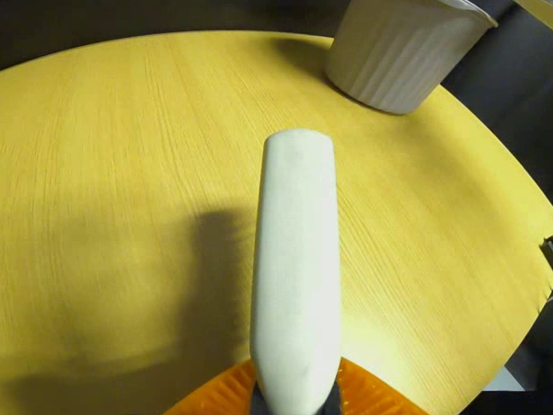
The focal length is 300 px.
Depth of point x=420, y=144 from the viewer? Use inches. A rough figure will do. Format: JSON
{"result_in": 13}

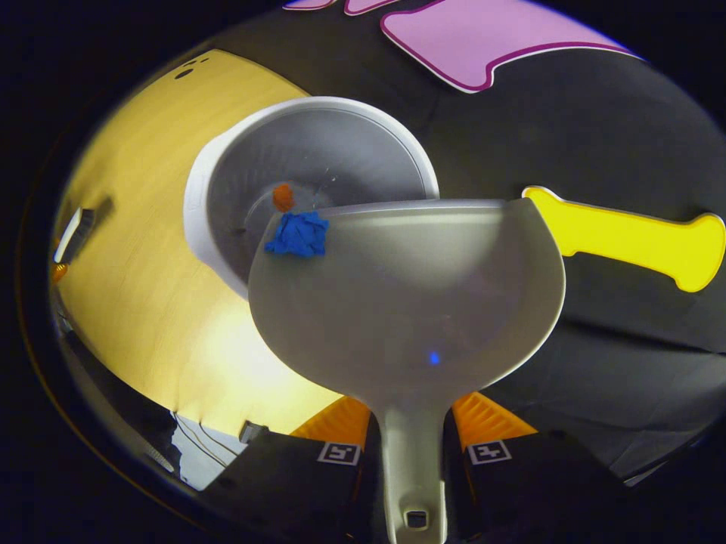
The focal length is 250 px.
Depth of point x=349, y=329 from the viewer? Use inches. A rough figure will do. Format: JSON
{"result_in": 7}

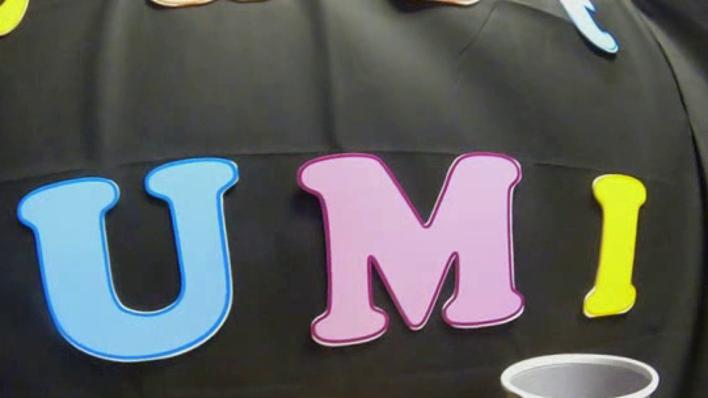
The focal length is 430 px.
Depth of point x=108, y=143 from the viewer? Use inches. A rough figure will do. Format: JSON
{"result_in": 21}

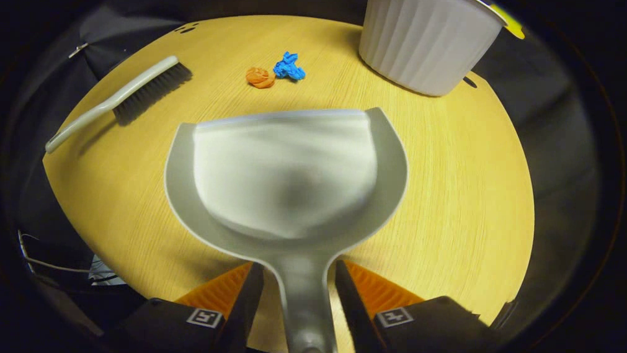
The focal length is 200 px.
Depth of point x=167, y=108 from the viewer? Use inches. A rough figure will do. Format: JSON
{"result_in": 8}

